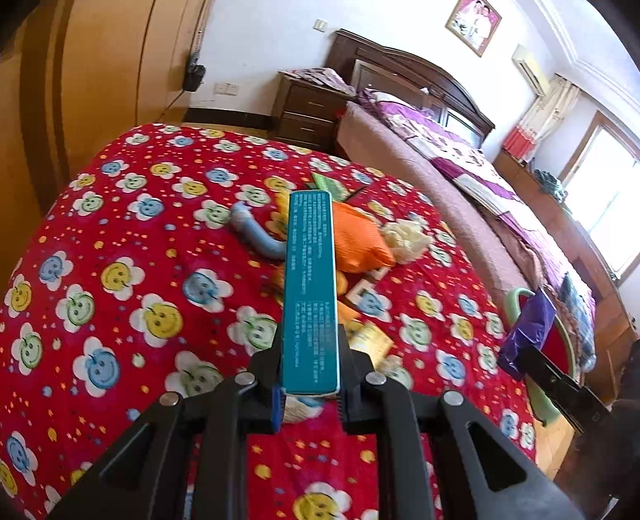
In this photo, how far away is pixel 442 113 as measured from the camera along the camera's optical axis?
190.5cm

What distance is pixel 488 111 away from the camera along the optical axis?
6.721 ft

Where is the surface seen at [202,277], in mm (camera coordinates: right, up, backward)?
(-92, -14, -183)

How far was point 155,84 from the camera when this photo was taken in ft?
1.93

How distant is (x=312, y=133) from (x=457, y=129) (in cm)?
163.6

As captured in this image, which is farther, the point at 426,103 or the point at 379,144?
the point at 426,103

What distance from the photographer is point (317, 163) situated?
1.262 ft

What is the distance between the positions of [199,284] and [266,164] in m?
0.22

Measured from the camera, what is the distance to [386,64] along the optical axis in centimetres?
152.5

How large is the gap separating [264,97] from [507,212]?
5.674 ft

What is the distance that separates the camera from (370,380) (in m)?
0.08

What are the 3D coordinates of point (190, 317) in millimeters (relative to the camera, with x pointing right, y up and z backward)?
(-91, -40, -159)

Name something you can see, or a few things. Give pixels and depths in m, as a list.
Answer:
- teal box [311,282]: 0.094 m
- red blanket [132,249]: 0.172 m

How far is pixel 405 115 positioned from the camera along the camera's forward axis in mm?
1431

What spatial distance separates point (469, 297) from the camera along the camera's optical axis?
0.29m

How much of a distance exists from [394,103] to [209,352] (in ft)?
5.86

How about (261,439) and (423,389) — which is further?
(423,389)

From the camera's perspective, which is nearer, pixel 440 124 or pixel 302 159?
pixel 302 159
